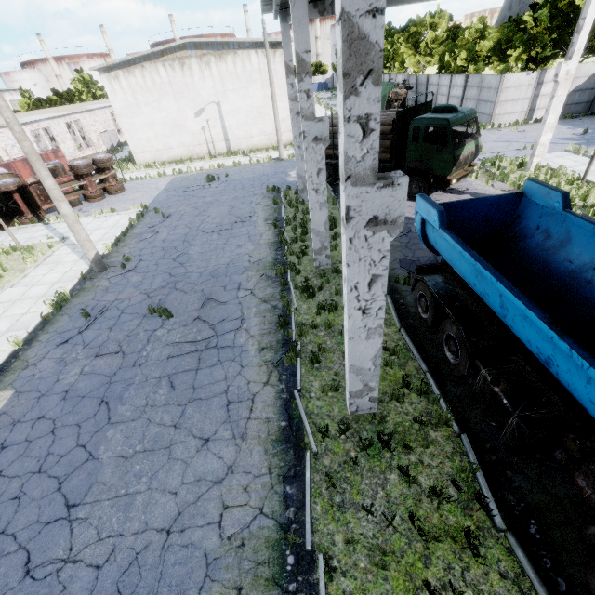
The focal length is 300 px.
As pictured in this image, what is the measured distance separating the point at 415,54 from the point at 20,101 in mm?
62341

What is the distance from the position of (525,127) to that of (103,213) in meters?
33.1

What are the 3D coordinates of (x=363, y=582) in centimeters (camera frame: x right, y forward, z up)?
(96, 435, -416)

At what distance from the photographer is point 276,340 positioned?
8398 mm

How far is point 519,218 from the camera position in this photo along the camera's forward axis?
24.7 ft

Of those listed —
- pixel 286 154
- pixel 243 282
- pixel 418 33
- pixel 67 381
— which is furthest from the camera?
pixel 418 33

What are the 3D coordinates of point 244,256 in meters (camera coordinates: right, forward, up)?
(-2.28, 12.70, 1.77)

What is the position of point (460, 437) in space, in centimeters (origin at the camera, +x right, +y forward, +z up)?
(316, 577, -271)

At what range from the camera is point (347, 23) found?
2.63 m

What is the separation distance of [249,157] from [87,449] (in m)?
24.5

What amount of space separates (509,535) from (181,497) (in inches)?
214

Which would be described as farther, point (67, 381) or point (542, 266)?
point (67, 381)

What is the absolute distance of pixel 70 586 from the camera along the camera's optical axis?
470 centimetres

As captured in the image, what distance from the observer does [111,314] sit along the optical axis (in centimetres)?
1042

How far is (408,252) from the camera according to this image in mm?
11391

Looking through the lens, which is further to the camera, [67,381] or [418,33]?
[418,33]

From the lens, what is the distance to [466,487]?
5.13 meters

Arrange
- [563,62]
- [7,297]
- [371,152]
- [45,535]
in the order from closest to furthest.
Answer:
[371,152] → [45,535] → [7,297] → [563,62]

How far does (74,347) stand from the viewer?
9.27 meters

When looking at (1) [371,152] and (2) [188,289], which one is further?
(2) [188,289]

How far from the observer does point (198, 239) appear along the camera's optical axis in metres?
14.6

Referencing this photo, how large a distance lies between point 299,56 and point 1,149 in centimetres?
3752

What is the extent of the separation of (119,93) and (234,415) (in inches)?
1260
